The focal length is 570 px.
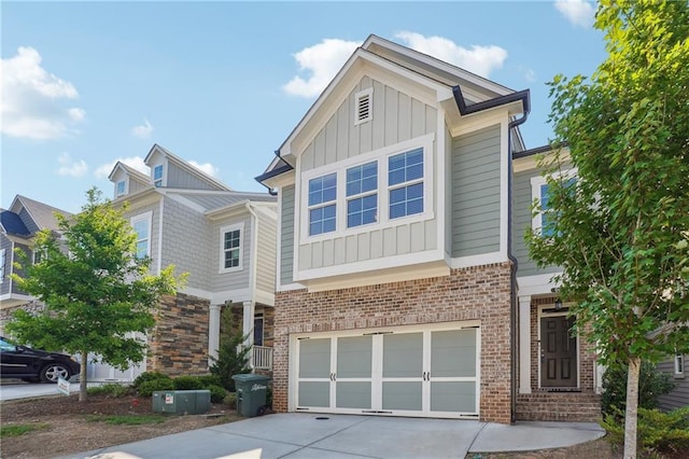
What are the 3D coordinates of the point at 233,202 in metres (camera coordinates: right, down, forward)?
(-4.10, -1.01, 21.03)

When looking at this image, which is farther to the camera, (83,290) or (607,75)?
(83,290)

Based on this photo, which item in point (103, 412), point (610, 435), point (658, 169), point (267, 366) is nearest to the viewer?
point (658, 169)

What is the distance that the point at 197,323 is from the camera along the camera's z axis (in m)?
18.5

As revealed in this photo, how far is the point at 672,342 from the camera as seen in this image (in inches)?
241

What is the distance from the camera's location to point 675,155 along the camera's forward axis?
20.6 feet

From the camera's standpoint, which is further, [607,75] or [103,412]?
[103,412]

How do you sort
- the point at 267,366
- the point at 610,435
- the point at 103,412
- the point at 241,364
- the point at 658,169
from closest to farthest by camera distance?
the point at 658,169
the point at 610,435
the point at 103,412
the point at 241,364
the point at 267,366

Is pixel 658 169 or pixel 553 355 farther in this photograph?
pixel 553 355

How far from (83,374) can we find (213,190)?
364 inches

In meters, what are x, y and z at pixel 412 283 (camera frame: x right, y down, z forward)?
(1.38, 1.10, 11.56)

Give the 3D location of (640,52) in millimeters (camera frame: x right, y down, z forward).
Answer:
(3398, -2036, 6566)

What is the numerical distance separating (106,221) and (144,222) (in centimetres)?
460

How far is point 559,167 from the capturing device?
24.1 feet

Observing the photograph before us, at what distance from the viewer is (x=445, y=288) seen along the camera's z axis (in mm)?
11172

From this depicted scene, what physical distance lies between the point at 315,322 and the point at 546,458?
627 centimetres

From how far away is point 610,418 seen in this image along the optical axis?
759 centimetres

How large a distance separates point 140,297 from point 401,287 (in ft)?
21.1

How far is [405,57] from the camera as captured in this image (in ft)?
45.4

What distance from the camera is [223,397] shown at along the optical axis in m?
14.2

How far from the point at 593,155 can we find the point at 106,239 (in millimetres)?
11268

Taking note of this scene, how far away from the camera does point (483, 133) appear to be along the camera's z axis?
11.5 m

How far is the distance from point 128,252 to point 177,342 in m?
4.30
